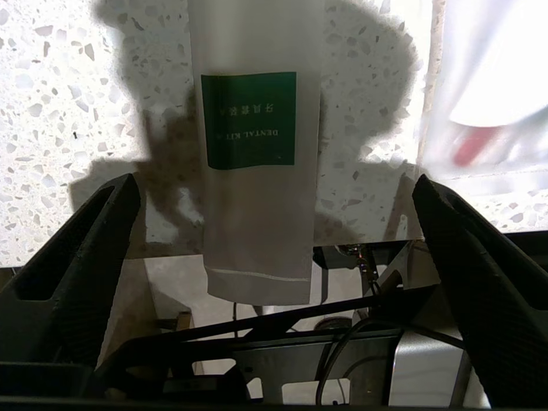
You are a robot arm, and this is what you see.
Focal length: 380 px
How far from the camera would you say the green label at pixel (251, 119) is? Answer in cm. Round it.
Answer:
11 centimetres
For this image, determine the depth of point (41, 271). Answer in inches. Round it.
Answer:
4 inches
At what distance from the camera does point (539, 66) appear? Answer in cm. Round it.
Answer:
12 centimetres
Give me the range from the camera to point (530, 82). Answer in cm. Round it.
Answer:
12 centimetres
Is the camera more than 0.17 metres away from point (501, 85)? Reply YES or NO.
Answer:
NO
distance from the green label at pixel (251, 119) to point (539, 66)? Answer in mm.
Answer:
86 millimetres
